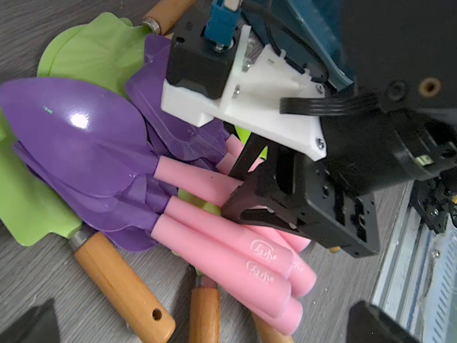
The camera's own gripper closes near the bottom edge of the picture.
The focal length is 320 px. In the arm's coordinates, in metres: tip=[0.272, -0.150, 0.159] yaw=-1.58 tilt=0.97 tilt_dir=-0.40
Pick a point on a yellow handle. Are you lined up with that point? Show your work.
Yellow handle: at (99, 257)
Spot straight below the gripper: (93, 304)
Gap right in the image ≈ -0.004 m
Gap up in the image ≈ 0.026 m
Image right, in the arm's axes = (cos(yaw), sin(yaw)) = (cos(-1.58), sin(-1.58)) = (-0.009, -1.000)
Image up, in the arm's axes = (-sin(yaw), cos(yaw)) = (1.000, -0.009)
Move = gap right · image right + gap up · image up = -0.004 · (-0.009, -1.000) + 0.026 · (1.000, -0.009) = (0.026, 0.004) m
New position = tip + move = (0.272, -0.150) + (0.026, 0.004) = (0.298, -0.146) m
Distance to move = √(0.026² + 0.004²) = 0.026 m
Lined up (within 0.02 m)? 0.026 ≥ 0.02, so no
